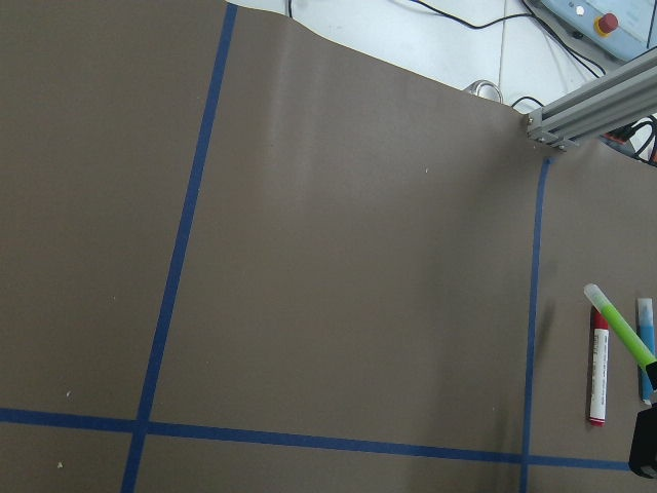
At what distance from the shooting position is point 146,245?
410mm

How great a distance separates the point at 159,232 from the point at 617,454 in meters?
0.582

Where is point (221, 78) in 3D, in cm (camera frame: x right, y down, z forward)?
(-10.2, -16.2, 45.4)

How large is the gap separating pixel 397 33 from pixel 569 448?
573 mm

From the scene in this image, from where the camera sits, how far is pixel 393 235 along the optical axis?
1.638ft

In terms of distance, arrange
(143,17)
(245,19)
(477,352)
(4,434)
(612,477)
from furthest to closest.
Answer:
(612,477) → (477,352) → (245,19) → (143,17) → (4,434)

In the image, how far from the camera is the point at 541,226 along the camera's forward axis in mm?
575

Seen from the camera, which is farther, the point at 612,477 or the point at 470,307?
the point at 612,477

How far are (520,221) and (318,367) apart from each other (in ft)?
0.983

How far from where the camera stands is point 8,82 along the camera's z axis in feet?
1.272

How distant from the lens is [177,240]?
0.420m

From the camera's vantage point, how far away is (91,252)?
39.4 cm

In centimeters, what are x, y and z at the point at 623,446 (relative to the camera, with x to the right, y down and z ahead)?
(35.9, 24.1, 57.7)

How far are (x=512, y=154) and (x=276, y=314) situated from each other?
1.135 feet

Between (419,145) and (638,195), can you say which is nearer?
(419,145)

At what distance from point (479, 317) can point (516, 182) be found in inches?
6.77

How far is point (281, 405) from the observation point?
434 mm

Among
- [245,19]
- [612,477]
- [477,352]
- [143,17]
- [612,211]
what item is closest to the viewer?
[143,17]

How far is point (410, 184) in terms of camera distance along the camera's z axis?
0.515 m

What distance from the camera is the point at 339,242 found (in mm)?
476

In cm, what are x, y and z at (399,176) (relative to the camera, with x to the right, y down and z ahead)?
(7.7, -7.8, 51.2)

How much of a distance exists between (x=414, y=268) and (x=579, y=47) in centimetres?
56.3

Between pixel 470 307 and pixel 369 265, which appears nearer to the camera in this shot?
pixel 369 265
